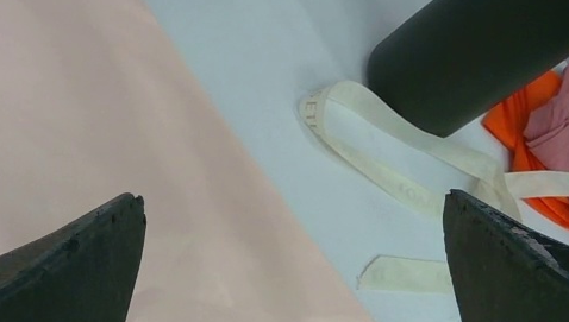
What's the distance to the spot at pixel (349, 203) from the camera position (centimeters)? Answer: About 37.5 cm.
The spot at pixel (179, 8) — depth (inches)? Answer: About 14.5 in.
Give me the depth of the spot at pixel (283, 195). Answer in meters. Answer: About 0.352 m.
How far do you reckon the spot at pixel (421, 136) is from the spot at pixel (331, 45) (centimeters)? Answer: About 10.5 cm.
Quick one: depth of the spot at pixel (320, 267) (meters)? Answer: About 0.345 m.
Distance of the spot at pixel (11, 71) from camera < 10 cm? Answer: Nope.
